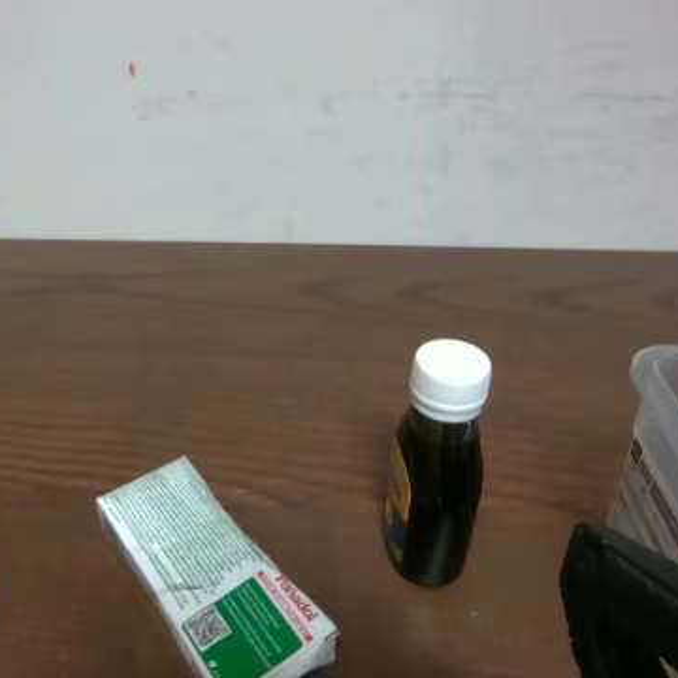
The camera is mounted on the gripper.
<question>When the small dark bottle is moved to the green-and-white carton at (255, 631), is the motion up or down in the image?</question>
<answer>down</answer>
<question>From the camera's view, does the gripper sit left or right of the small dark bottle?</question>
<answer>left</answer>
<question>Looking at this image, is the small dark bottle placed to the right or the left of the green-and-white carton at (255, 631)?</question>
<answer>right</answer>
